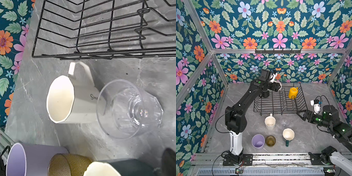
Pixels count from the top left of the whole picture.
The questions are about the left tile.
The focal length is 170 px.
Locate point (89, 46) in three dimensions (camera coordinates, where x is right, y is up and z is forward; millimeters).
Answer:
(5, 106, 459)

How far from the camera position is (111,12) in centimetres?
41.6

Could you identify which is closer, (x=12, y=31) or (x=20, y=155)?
(x=20, y=155)

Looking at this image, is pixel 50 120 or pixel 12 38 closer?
pixel 50 120

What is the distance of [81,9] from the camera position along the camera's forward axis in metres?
0.51

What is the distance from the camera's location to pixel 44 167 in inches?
14.98

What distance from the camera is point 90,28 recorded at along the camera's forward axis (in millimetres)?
465

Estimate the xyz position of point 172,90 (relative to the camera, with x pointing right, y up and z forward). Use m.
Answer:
(0.142, -0.001, 0.314)

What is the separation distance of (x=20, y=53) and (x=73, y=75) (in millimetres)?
582

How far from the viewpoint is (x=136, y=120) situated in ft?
1.12

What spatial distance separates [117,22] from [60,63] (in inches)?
8.50

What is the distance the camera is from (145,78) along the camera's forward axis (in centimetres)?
34.8

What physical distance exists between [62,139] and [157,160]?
24.5 centimetres

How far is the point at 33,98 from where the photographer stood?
2.025ft

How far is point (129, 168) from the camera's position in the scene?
0.849 feet

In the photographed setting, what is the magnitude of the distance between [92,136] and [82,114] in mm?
100

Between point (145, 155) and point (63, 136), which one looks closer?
point (145, 155)
